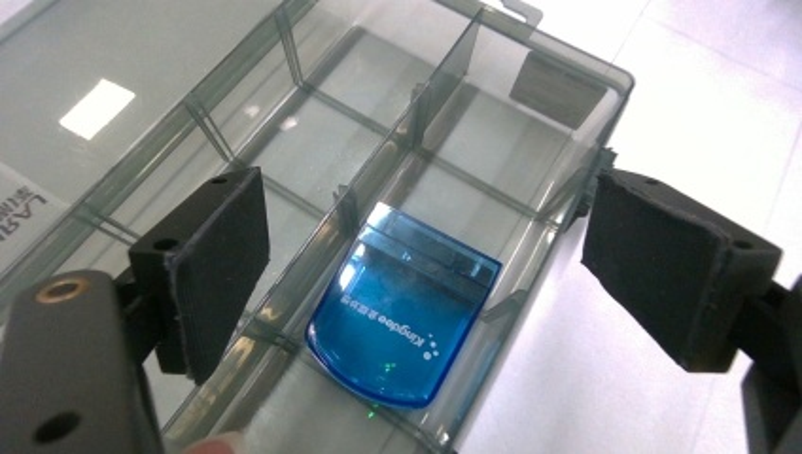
What's the actual width across the blue translucent box?
1: 0.195 metres
2: 0.049 metres
3: 0.097 metres
-> 2
